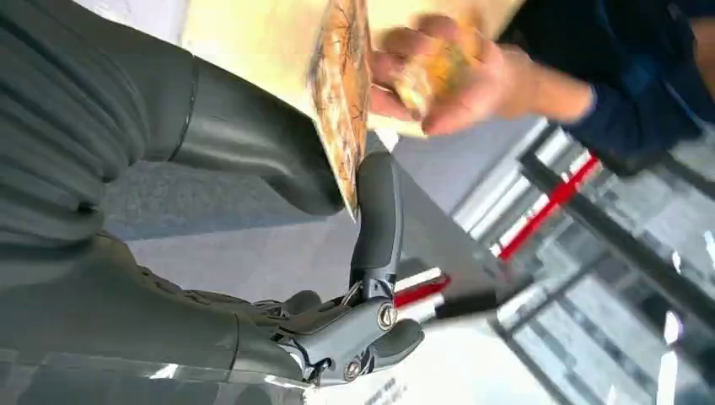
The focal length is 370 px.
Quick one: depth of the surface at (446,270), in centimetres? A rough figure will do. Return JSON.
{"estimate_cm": 124}
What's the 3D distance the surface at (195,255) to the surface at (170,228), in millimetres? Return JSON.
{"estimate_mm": 263}
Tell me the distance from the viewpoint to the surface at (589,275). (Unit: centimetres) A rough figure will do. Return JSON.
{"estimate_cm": 330}
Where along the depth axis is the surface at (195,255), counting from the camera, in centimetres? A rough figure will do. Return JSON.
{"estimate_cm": 178}
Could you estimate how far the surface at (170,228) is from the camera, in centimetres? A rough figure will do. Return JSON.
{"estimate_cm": 156}
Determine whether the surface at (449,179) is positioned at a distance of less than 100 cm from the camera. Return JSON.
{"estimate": false}
